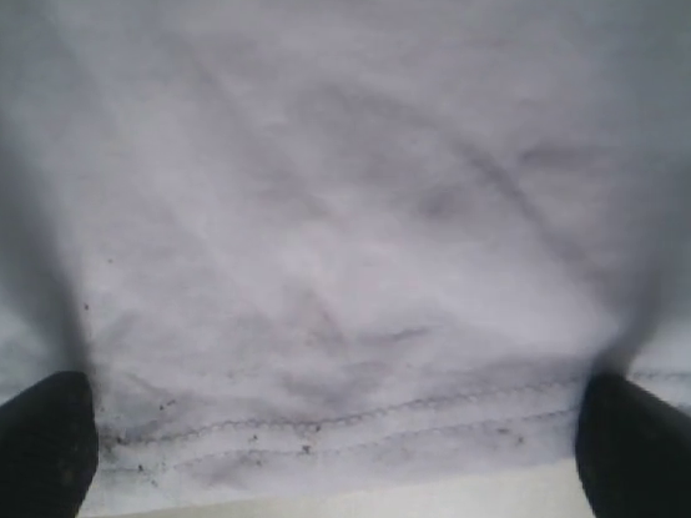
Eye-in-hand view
1. The stitched hem at column 339, row 434 — depth? Roughly is fine.
13 cm.
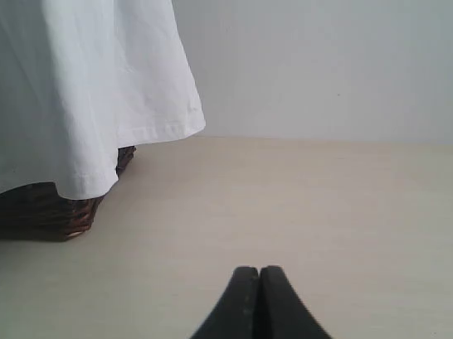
2. The white T-shirt at column 85, row 92 — depth? Roughly is fine.
33 cm.
